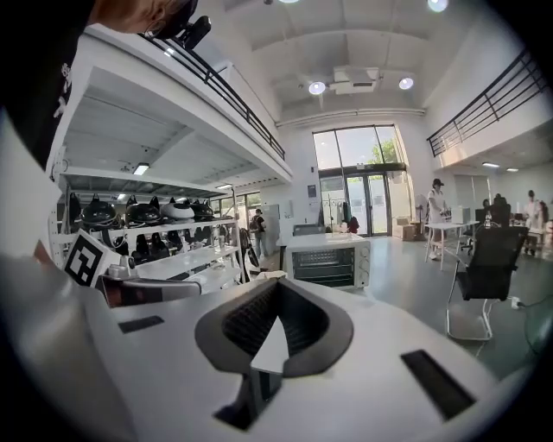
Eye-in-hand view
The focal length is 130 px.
sensor-to-point at (334, 130) distance	4.34 m.
the point at (327, 188) to the point at (253, 154) dist	3.11 m.
viewer distance to the point at (323, 199)	4.59 m.
3D distance between the point at (397, 179) and the point at (377, 154)	1.18 m.
